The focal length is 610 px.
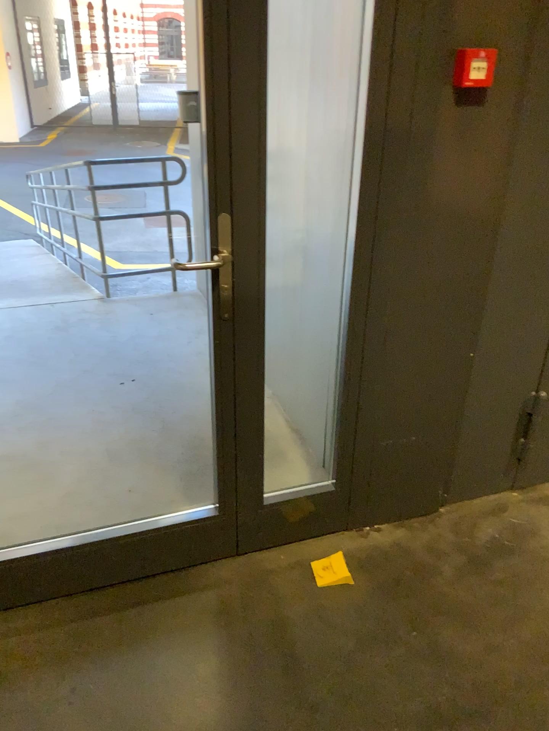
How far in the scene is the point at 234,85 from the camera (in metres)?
1.38

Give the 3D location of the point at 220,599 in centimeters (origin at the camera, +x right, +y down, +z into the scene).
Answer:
(-16, 75, 188)

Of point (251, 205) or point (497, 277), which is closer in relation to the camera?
point (251, 205)

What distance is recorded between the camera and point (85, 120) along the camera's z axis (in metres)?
3.35

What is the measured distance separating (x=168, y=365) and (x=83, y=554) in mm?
1523

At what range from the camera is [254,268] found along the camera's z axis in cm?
162

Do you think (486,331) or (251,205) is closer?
(251,205)

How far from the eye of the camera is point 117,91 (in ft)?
11.1

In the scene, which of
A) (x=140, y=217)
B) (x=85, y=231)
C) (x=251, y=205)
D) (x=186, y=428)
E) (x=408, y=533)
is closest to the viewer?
(x=251, y=205)

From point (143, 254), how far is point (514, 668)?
9.84 feet

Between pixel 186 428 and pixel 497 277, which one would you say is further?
pixel 186 428

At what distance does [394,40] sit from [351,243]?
1.65 ft

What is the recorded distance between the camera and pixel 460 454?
224 cm

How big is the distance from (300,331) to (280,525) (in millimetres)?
766

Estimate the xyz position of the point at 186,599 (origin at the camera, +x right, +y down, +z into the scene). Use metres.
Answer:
(-0.27, 0.75, 1.87)

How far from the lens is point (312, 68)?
200cm

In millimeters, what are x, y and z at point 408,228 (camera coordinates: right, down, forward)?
(381, -363, 1707)

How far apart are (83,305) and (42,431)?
1.36 meters

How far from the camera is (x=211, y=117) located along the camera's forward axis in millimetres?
1432

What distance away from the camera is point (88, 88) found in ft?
11.0

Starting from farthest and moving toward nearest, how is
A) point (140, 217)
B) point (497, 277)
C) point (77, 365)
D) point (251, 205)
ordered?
point (140, 217), point (77, 365), point (497, 277), point (251, 205)

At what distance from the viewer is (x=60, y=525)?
2.16 meters

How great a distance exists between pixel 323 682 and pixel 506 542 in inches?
33.9
